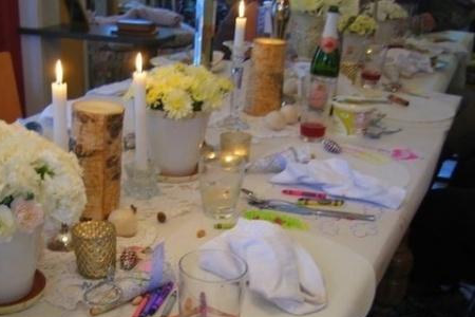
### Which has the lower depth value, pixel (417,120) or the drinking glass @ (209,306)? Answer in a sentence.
From the camera's viewpoint, the closer of pixel (417,120) and the drinking glass @ (209,306) is the drinking glass @ (209,306).

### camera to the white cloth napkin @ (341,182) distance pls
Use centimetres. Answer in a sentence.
The white cloth napkin @ (341,182) appears at a camera distance of 160.3 cm.

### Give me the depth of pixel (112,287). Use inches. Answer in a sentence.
Pixel (112,287) is at a depth of 50.3 in.

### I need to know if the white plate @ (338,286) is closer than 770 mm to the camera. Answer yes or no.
No

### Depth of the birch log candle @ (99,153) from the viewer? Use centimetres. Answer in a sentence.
Along the camera's viewing axis, the birch log candle @ (99,153) is 142.6 cm out.

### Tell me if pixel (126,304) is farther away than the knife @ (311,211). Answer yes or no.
No

